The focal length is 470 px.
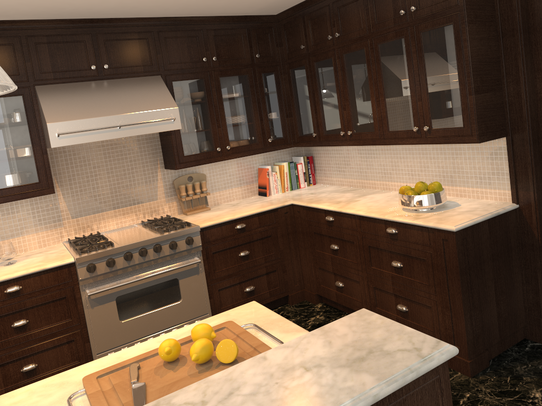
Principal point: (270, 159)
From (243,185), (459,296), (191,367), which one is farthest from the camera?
(243,185)

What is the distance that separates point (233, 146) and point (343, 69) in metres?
1.18

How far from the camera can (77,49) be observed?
3499mm

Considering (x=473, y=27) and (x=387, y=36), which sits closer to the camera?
(x=473, y=27)

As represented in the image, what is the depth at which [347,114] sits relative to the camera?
376cm

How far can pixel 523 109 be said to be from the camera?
2.82 metres

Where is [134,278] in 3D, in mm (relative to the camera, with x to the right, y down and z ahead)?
(-996, 875, 3403)

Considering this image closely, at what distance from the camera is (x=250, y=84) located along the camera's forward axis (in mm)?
4240

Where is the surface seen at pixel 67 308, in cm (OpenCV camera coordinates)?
(-139, 103, 320)

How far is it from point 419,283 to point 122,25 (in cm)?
289

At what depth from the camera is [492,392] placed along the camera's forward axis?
258cm

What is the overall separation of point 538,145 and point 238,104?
2375mm

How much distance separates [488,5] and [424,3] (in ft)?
1.21

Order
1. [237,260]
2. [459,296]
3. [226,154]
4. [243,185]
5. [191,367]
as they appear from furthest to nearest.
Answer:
[243,185], [226,154], [237,260], [459,296], [191,367]

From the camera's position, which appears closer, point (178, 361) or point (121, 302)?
point (178, 361)

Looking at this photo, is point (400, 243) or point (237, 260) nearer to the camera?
point (400, 243)

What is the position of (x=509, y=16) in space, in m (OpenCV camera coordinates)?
(1.43, -0.86, 2.80)

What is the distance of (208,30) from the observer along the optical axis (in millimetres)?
4028

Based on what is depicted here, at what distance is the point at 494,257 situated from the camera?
2865 millimetres

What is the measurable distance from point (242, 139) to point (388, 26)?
163cm

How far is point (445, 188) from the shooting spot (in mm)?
3425

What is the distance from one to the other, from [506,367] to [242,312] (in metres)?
1.86

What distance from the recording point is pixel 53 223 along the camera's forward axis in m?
3.69
